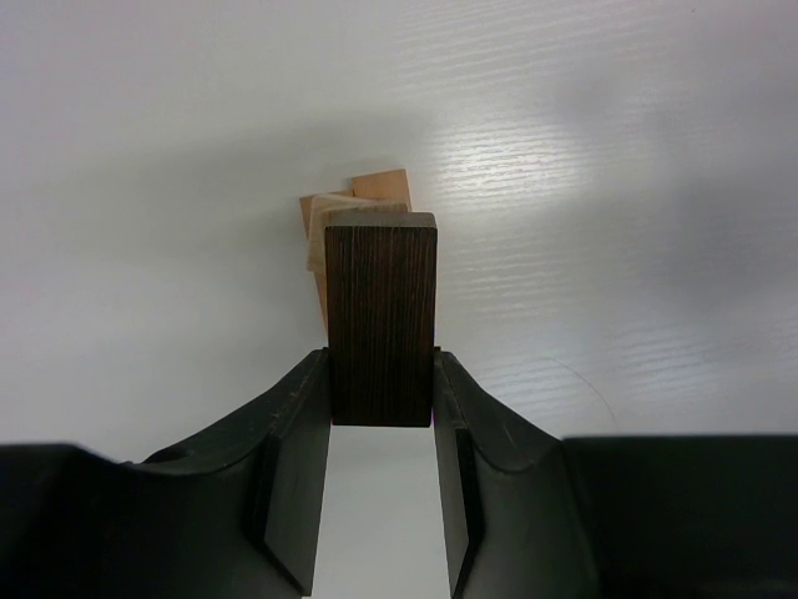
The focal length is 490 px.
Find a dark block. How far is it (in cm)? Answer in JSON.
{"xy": [380, 275], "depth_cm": 13.2}
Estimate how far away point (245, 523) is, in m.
0.068
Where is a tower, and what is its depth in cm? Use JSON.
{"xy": [369, 197], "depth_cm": 21.8}
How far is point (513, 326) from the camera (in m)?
0.245
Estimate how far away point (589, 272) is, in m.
0.238
